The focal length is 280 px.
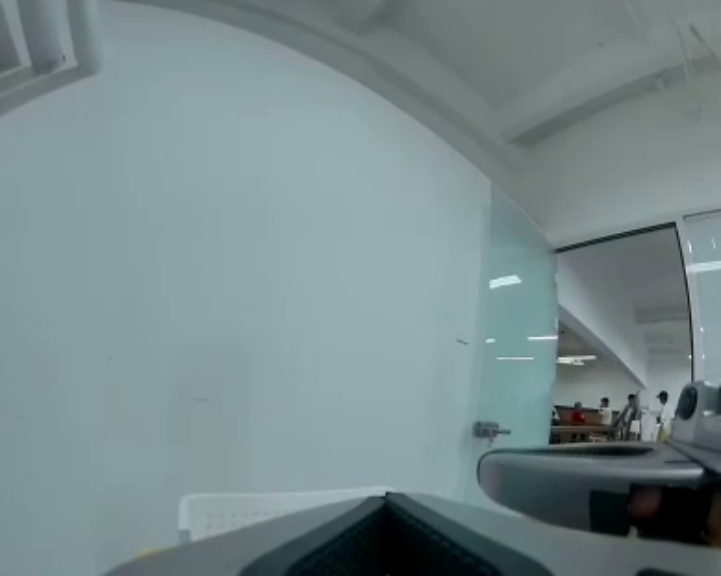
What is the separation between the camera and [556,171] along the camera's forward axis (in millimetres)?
2124

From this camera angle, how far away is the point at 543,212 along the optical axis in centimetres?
213.1

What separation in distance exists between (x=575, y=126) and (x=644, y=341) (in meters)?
4.108

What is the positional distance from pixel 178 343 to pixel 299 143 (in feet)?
2.707

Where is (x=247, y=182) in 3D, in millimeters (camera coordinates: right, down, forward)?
(-376, -363, 930)

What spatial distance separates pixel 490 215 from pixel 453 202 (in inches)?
12.32

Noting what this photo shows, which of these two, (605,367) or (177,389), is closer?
(177,389)

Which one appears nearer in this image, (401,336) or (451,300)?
(401,336)

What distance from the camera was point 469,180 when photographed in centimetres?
158.7

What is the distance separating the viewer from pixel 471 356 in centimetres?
128.9

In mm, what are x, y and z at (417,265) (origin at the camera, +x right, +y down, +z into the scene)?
(249, -102, 1226)

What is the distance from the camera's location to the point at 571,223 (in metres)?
1.905

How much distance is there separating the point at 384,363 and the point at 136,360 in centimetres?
81.5

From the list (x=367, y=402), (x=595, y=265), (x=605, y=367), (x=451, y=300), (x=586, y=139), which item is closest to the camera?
(x=367, y=402)

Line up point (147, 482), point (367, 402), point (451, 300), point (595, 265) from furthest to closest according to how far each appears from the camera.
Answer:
point (595, 265) → point (451, 300) → point (367, 402) → point (147, 482)

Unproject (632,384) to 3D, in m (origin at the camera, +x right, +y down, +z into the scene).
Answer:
(4.601, 1.372, 3.291)

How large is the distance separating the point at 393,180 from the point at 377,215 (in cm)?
22.4

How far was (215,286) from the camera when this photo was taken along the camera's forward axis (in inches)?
31.83

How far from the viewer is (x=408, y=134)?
1399mm

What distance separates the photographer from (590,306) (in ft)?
9.076

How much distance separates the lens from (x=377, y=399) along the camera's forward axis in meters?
0.983

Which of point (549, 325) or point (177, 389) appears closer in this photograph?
point (177, 389)

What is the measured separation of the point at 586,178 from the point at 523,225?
870 mm
